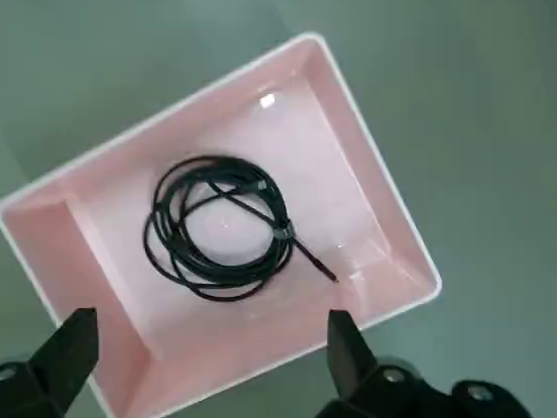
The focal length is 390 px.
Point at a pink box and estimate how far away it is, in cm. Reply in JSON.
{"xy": [285, 112], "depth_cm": 41.5}
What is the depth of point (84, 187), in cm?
41.2
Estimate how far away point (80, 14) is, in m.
0.42
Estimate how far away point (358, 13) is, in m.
0.40
